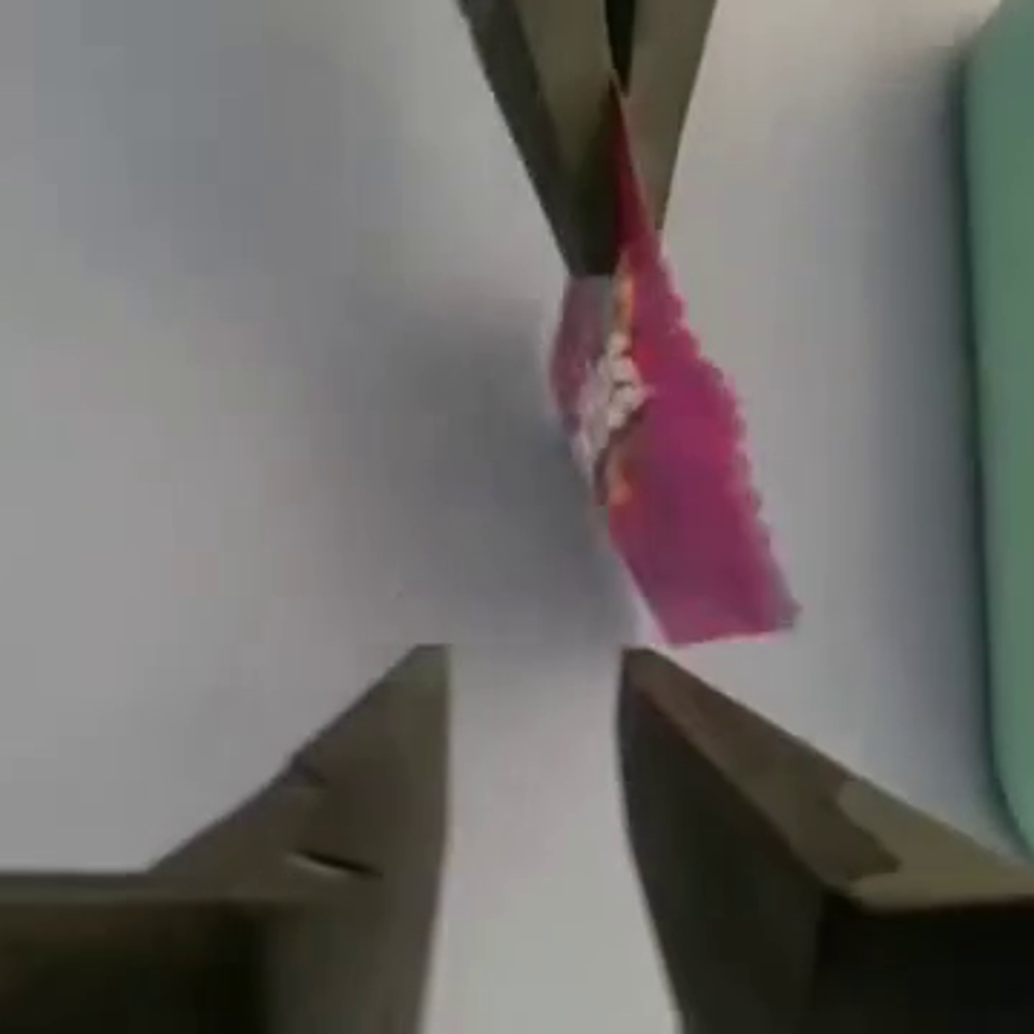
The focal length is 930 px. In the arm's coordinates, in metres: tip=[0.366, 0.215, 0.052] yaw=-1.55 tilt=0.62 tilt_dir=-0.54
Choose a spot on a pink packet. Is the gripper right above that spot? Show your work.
Pink packet: at (650, 406)
Going straight down, the gripper lands at: (402, 675)
Gap right in the picture ≈ 0.007 m
Gap up in the picture ≈ 0.031 m
Picture right, in the arm's axes = (cos(yaw), sin(yaw)) = (cos(-1.55), sin(-1.55)) = (0.021, -1.000)
Picture up, in the arm's axes = (-sin(yaw), cos(yaw)) = (1.000, 0.021)
Move = gap right × picture right + gap up × picture up = 0.007 × (0.021, -1.000) + 0.031 × (1.000, 0.021) = (0.031, -0.006) m
Goal = tip + move = (0.366, 0.215) + (0.031, -0.006) = (0.397, 0.209) m
Distance to move = √(0.031² + (-0.006)²) = 0.032 m
Lined up (within 0.02 m)? 0.032 ≥ 0.02, so no
